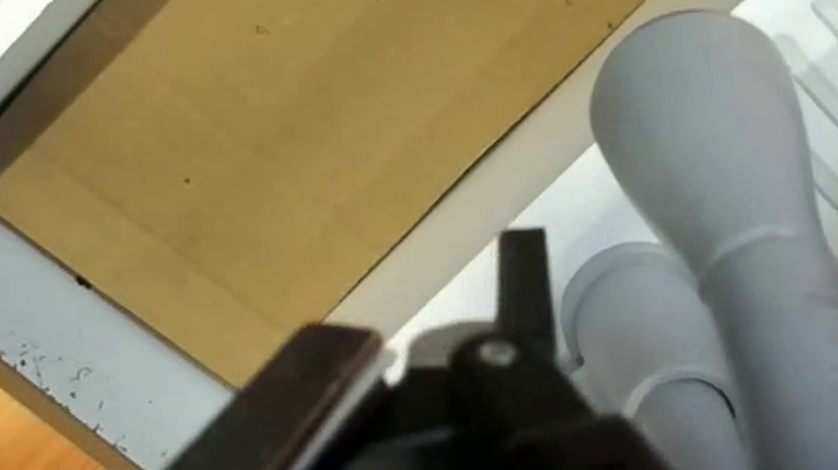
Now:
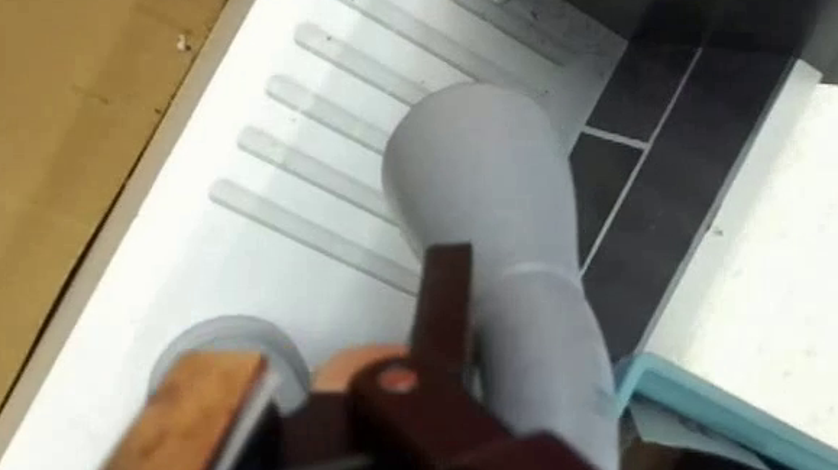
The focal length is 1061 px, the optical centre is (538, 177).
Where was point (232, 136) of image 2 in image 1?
hidden
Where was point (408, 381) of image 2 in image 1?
on the gripper
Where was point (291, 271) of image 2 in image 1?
hidden
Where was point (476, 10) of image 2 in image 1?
out of view
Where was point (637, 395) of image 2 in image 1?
out of view
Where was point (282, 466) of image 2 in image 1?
on the gripper
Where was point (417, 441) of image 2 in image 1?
on the gripper
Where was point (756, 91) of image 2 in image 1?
out of view
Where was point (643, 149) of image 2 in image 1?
out of view
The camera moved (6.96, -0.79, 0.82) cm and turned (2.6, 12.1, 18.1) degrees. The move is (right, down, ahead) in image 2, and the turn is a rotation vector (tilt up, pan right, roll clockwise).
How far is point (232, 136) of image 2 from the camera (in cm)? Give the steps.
Same point in image 1: hidden, so can't triangulate
Estimated depth ≈ 31.6 cm
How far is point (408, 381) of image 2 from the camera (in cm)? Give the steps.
Same point in image 1: it moves with the camera, so can't triangulate
Estimated depth ≈ 11.7 cm
